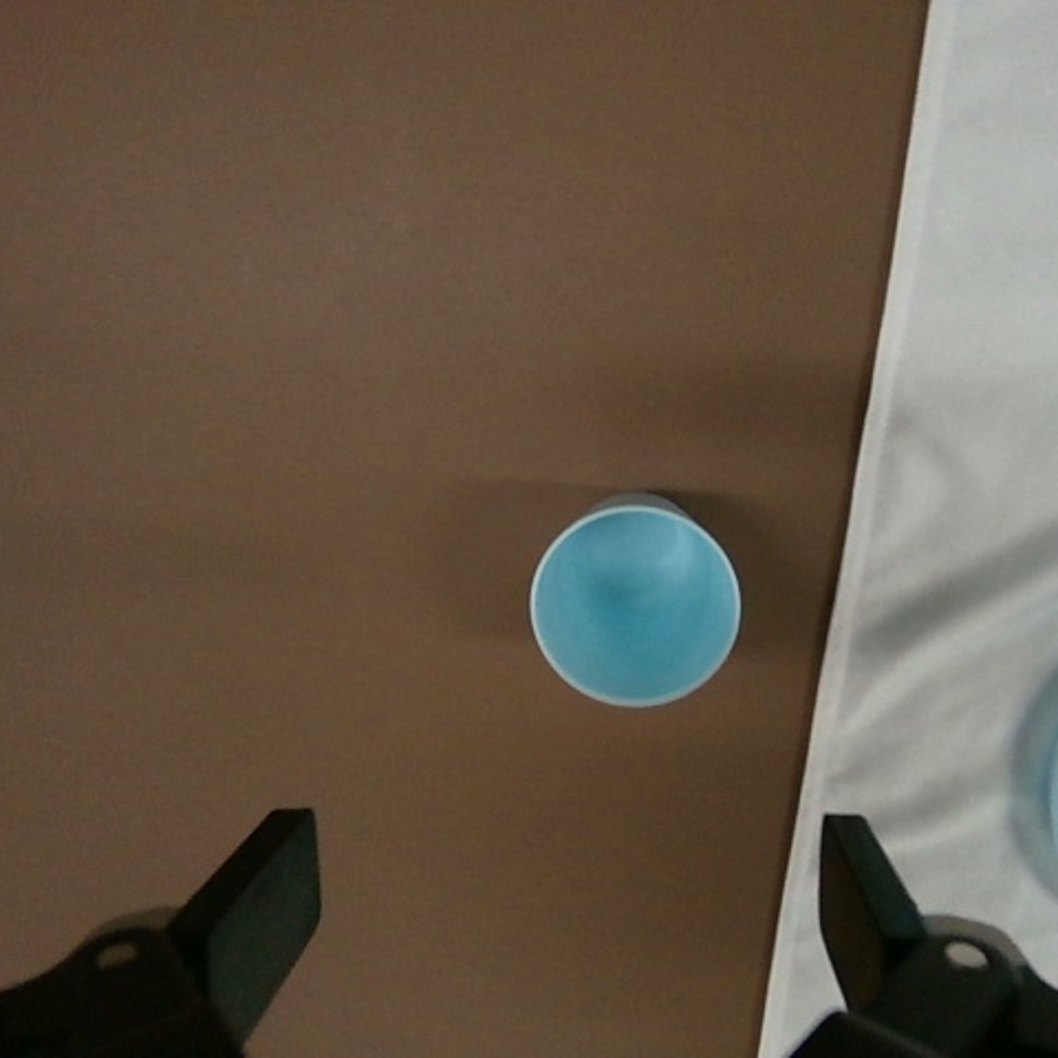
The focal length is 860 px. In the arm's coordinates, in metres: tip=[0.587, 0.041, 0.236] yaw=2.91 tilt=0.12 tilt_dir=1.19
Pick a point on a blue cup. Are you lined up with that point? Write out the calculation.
Blue cup: pixel (638, 605)
Spot straight below the gripper: (607, 570)
Gap right in the picture ≈ 0.013 m
Gap up in the picture ≈ -0.016 m
Picture right, in the arm's axes = (cos(yaw), sin(yaw)) = (cos(2.91), sin(2.91)) = (-0.973, 0.230)
Picture up, in the arm's axes = (-sin(yaw), cos(yaw)) = (-0.230, -0.973)
Move = gap right · picture right + gap up · picture up = 0.013 · (-0.973, 0.230) + (-0.016) · (-0.230, -0.973) = (-0.009, 0.019) m
New position = tip + move = (0.587, 0.041) + (-0.009, 0.019) = (0.578, 0.060) m
Distance to move = √((-0.009)² + 0.019²) = 0.021 m
Lined up (within 0.02 m)? 0.021 ≥ 0.02, so no
